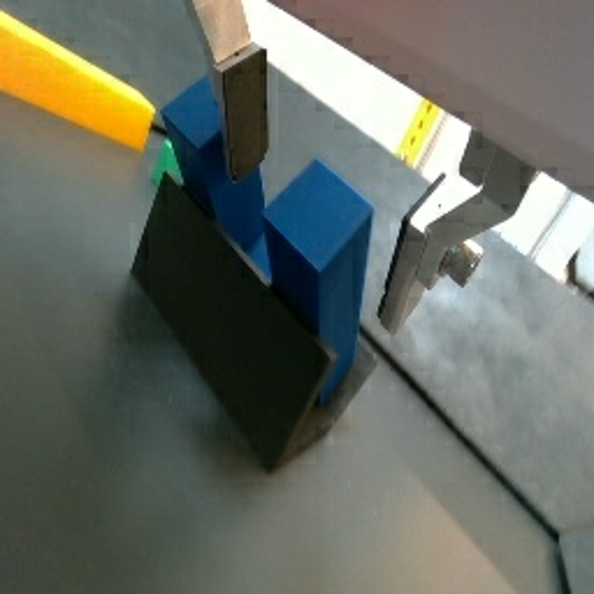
(1) What's the range from the camera to the black holder at 221,328 in centimeters?
Solution: Roughly 17.1 cm.
(2) Distance of the prongs at 316,235 from the lens in centimeters?
Solution: Its depth is about 12.9 cm.
(3) The spot at 288,138 is how far from the camera in centimeters?
Solution: 51.1 cm or so.
(4) What's the camera's distance to the spot at 142,274 in centimeters?
Solution: Estimated at 20.0 cm.
(5) If you measured from the camera, would the spot at 175,168 or the spot at 84,235 be closer?
Solution: The spot at 84,235 is the nearer one.
